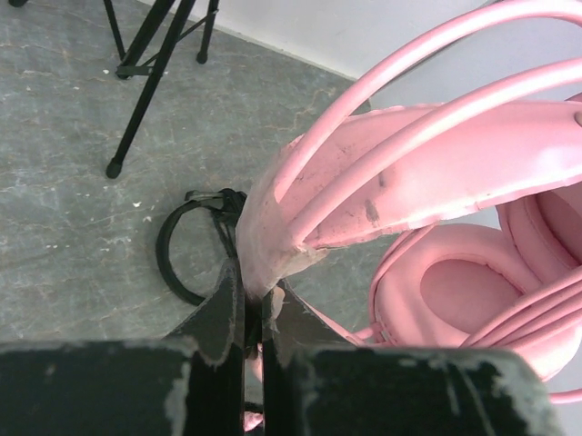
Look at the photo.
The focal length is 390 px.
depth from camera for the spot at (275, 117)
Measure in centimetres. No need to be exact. I'd say 75 cm.
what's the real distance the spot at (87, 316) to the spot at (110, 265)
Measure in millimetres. Approximately 67 mm.
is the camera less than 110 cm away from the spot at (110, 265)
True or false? true
